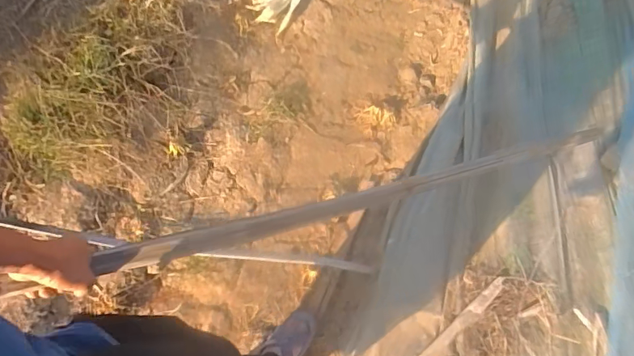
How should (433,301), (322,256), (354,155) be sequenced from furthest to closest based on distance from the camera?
(354,155)
(322,256)
(433,301)

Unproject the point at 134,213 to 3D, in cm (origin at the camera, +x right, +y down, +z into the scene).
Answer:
(-57.7, 11.1, 143.6)

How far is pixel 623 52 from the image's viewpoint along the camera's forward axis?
137.8 centimetres

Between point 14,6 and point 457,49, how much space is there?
1551 millimetres

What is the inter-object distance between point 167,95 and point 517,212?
1.197 meters

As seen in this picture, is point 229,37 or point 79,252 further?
point 229,37

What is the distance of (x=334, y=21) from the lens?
1775mm

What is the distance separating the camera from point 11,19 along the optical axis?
1.552m

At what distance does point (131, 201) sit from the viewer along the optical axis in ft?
4.702

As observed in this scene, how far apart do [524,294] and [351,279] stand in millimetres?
452

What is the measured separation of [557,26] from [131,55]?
1.420 metres

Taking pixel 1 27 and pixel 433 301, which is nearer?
pixel 433 301

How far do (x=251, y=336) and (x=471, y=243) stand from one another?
65.9 cm

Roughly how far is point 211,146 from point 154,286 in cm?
48.6

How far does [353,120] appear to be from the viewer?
5.147 feet

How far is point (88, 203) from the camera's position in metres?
1.409

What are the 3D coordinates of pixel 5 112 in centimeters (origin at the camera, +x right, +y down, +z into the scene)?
(-97.6, -20.4, 141.9)

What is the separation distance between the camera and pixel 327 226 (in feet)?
4.632

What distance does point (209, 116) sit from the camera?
1.588 m

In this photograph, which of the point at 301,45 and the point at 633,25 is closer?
the point at 633,25

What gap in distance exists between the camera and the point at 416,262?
4.120 ft

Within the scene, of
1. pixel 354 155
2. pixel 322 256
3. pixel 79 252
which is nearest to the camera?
pixel 79 252

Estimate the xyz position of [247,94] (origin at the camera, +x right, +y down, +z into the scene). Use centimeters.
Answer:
(-25.1, -30.3, 164.4)
